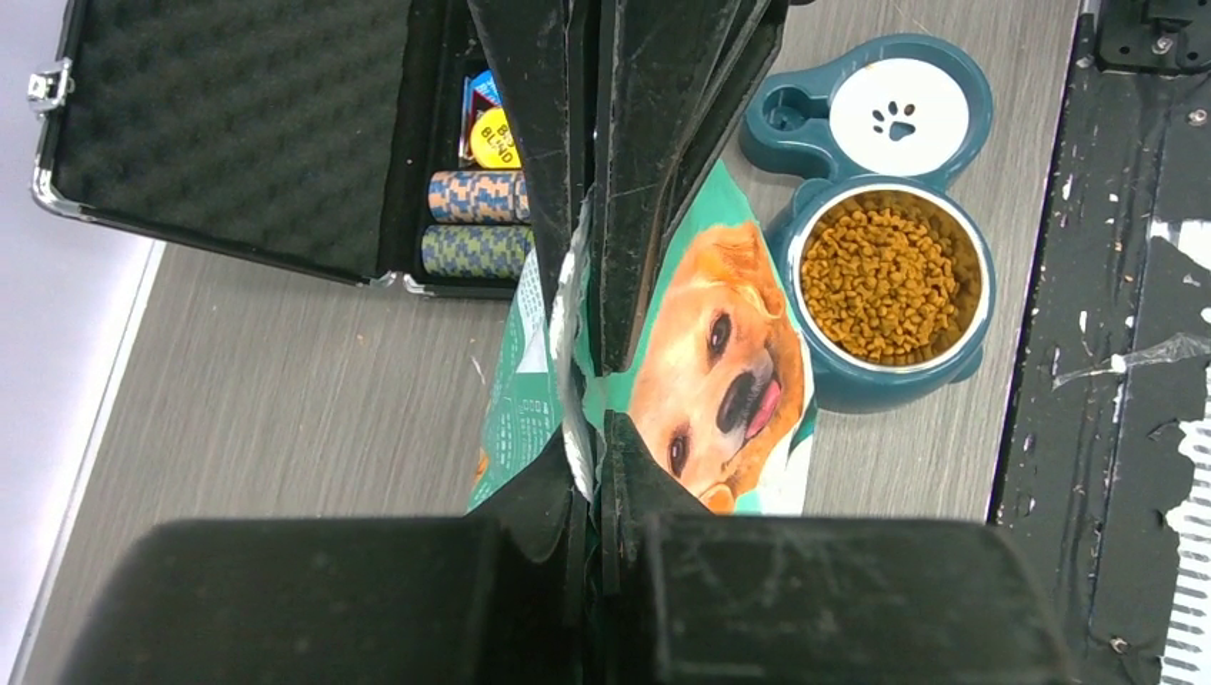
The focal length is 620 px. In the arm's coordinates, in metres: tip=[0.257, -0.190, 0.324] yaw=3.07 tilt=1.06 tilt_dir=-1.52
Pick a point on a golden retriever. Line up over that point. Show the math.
Golden retriever: pixel (717, 396)
Spot straight below the gripper: (692, 443)
Error right in the image ≈ 0.028 m
Error up in the image ≈ 0.010 m
Image right, in the arm's axes = (cos(yaw), sin(yaw)) = (cos(3.07), sin(3.07)) = (-0.997, 0.072)
Image up, in the arm's axes = (-sin(yaw), cos(yaw)) = (-0.072, -0.997)
Move = error right × image right + error up × image up = 0.028 × (-0.997, 0.072) + 0.010 × (-0.072, -0.997) = (-0.029, -0.008) m
Target = tip + move = (0.257, -0.190) + (-0.029, -0.008) = (0.228, -0.198) m
Distance to move = √((-0.029)² + (-0.008)²) = 0.030 m
Lined up before moving (within 0.02 m)? 0.030 ≥ 0.02, so no
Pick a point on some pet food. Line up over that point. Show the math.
Pet food: pixel (880, 274)
Spot straight below the gripper: (692, 443)
Error right in the image ≈ 0.123 m
Error up in the image ≈ 0.102 m
Image right, in the arm's axes = (cos(yaw), sin(yaw)) = (cos(3.07), sin(3.07)) = (-0.997, 0.072)
Image up, in the arm's axes = (-sin(yaw), cos(yaw)) = (-0.072, -0.997)
Move = error right × image right + error up × image up = 0.123 × (-0.997, 0.072) + 0.102 × (-0.072, -0.997) = (-0.130, -0.093) m
Target = tip + move = (0.257, -0.190) + (-0.130, -0.093) = (0.127, -0.283) m
Distance to move = √((-0.130)² + (-0.093)²) = 0.160 m
Lined up before moving (within 0.02 m)? 0.160 ≥ 0.02, so no
